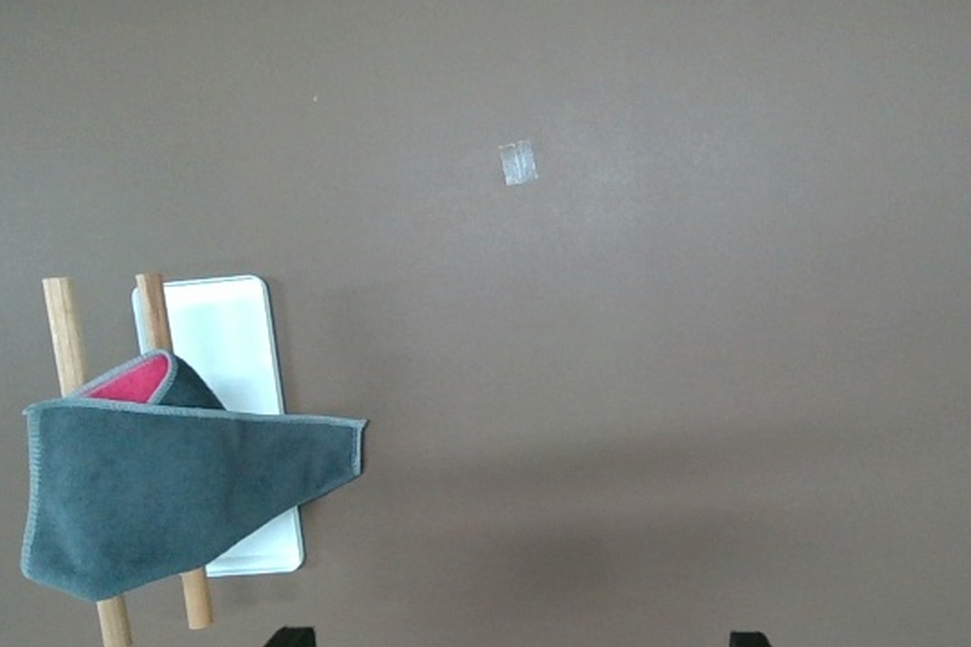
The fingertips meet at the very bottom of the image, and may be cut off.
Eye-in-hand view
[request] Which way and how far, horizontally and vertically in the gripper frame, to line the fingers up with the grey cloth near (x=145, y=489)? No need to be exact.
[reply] Move 26 cm to the left and 3 cm down.
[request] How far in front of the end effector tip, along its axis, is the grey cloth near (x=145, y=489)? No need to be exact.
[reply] Looks like 28 cm.
